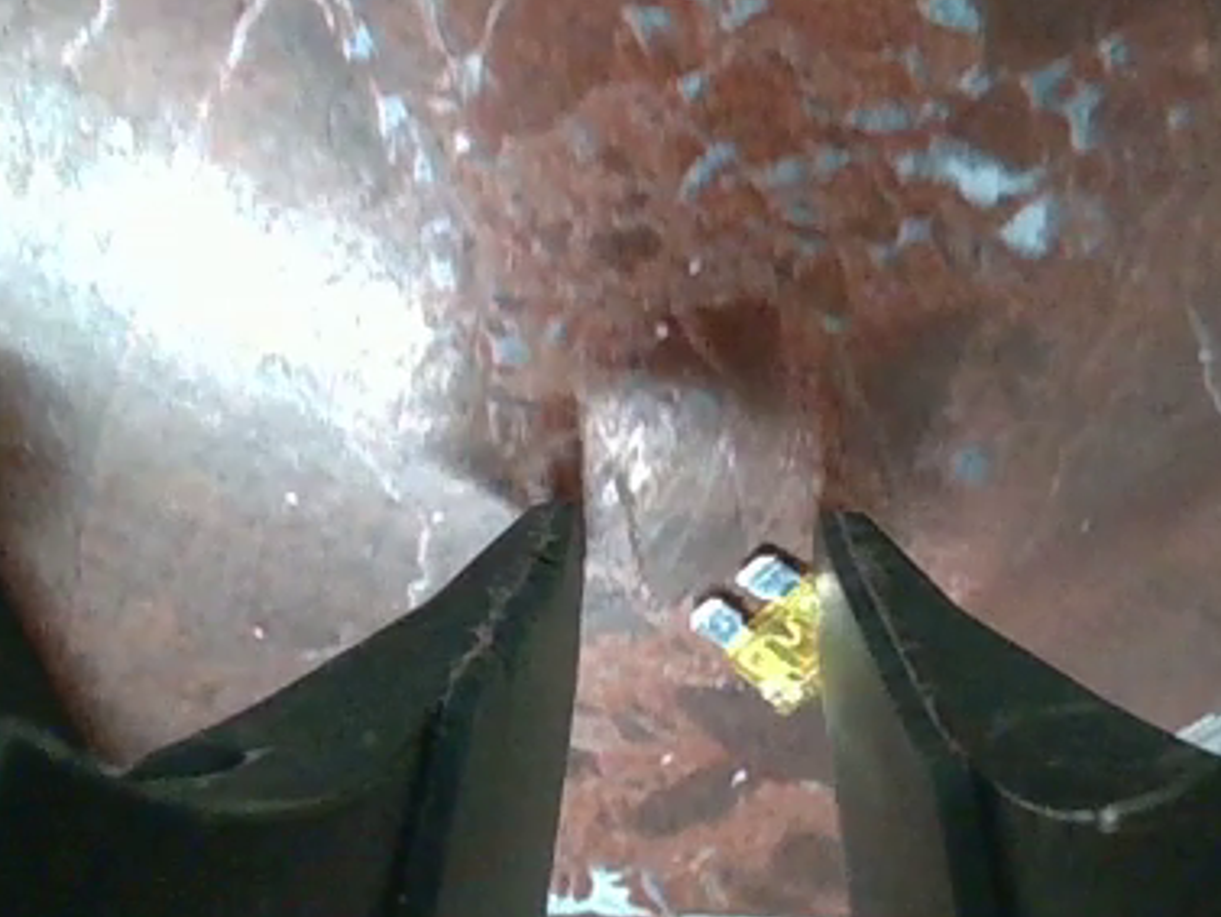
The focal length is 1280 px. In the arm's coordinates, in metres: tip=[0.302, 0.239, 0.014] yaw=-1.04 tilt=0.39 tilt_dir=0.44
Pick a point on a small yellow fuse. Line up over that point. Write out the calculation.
Small yellow fuse: pixel (765, 623)
Spot straight below the gripper: (656, 518)
Offset right in the image ≈ 0.013 m
Offset up in the image ≈ -0.017 m
Image right, in the arm's axes = (cos(yaw), sin(yaw)) = (cos(-1.04), sin(-1.04)) = (0.506, -0.862)
Image up, in the arm's axes = (-sin(yaw), cos(yaw)) = (0.862, 0.506)
Move = offset right · image right + offset up · image up = 0.013 · (0.506, -0.862) + (-0.017) · (0.862, 0.506) = (-0.008, -0.020) m
Goal = tip + move = (0.302, 0.239) + (-0.008, -0.020) = (0.294, 0.219) m
Distance to move = √((-0.008)² + (-0.020)²) = 0.022 m
Already lined up (within 0.02 m)? 0.022 ≥ 0.02, so no
